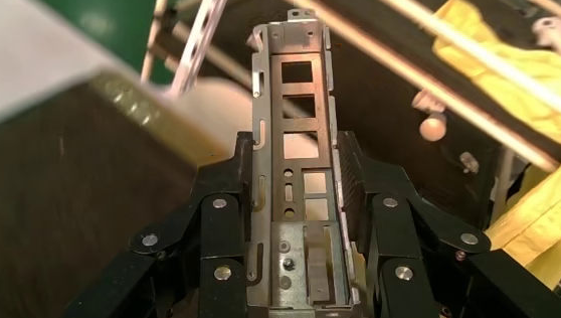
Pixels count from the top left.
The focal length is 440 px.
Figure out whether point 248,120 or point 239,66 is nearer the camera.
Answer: point 248,120
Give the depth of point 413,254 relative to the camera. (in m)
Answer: 0.102
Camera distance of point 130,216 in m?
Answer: 0.382
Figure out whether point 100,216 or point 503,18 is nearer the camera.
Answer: point 100,216
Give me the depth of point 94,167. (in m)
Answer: 0.396
